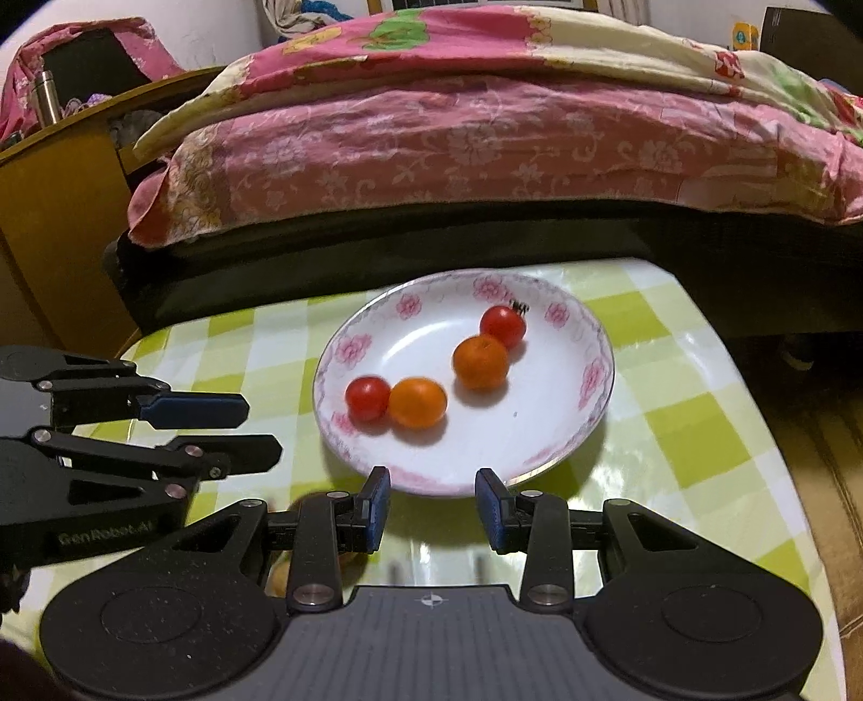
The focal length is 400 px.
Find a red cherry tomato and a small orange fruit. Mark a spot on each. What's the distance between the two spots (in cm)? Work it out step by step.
Red cherry tomato: pixel (367, 395), depth ≈ 23.3 cm
Small orange fruit: pixel (480, 358), depth ≈ 23.7 cm
Offset in the image plane ≈ 7.1 cm
Depth offset = 23.7 − 23.3 = 0.4 cm
Distance = √(offset in the image plane² + depth offset²) = √(7.1² + 0.4²) = 7.1 cm
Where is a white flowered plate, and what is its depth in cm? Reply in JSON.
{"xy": [519, 429], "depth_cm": 22.7}
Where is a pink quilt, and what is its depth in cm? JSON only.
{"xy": [465, 137], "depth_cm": 27.8}
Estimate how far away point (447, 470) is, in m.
0.217
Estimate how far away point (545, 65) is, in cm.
25.2
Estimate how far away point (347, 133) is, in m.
0.286
